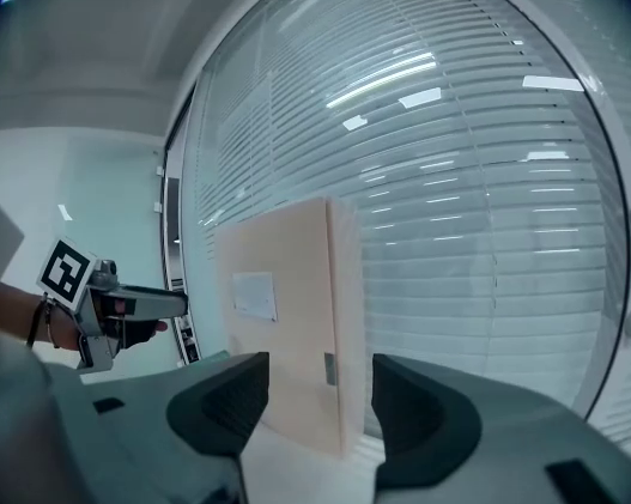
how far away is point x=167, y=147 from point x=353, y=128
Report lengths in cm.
195.5 centimeters
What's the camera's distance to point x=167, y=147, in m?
1.282 meters
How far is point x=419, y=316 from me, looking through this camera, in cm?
17.9 centimeters
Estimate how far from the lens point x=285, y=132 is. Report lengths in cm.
30.2 centimeters
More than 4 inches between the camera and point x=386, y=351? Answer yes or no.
yes
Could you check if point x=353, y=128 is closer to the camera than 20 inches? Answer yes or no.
yes
